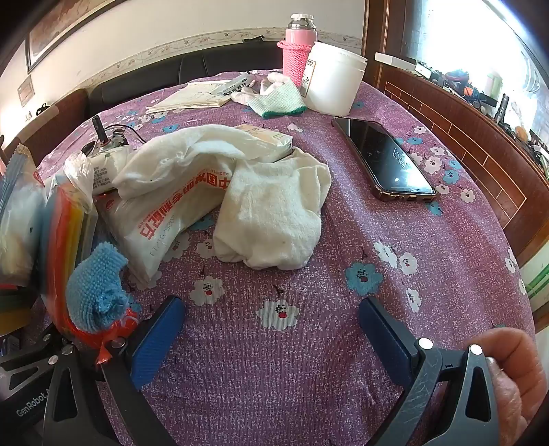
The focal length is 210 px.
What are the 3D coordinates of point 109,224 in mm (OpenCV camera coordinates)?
(-105, -8, 107)

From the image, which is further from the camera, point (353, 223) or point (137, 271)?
point (353, 223)

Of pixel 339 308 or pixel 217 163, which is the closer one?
pixel 339 308

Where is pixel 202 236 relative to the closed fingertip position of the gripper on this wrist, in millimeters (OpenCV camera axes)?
(-49, -37, 13)

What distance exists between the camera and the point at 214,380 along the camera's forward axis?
0.09 meters

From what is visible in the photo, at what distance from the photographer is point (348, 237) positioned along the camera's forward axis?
5.38 inches

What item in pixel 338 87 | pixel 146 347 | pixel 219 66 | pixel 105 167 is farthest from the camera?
pixel 219 66

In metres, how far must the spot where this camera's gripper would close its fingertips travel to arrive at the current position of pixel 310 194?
0.07

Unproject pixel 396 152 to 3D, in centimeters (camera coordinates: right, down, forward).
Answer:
(14.7, -9.9, 20.2)

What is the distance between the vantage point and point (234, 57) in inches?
38.52

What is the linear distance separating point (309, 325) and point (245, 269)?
0.05m

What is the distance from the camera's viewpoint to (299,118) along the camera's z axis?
0.24 m

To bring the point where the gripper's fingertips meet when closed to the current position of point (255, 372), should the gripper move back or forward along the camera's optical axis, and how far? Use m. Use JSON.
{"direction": "back", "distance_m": 0.038}

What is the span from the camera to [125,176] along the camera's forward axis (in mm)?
86

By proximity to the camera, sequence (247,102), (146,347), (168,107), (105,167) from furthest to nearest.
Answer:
(168,107) > (247,102) > (105,167) > (146,347)

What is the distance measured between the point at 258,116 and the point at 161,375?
11.46 inches

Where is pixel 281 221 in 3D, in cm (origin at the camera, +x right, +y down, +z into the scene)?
(0.6, -0.9, 11.9)

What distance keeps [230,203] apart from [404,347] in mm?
119

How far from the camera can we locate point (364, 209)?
0.510 ft

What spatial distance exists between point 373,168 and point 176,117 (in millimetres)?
308

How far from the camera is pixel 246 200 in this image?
0.412 feet

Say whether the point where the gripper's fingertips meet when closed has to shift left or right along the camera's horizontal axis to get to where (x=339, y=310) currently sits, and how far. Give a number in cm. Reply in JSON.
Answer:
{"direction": "right", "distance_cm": 3.8}

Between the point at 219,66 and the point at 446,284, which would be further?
the point at 219,66

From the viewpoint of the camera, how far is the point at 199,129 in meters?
0.11

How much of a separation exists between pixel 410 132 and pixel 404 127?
0.045 ft

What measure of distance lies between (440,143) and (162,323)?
338mm

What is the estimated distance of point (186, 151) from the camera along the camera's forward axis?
102 millimetres
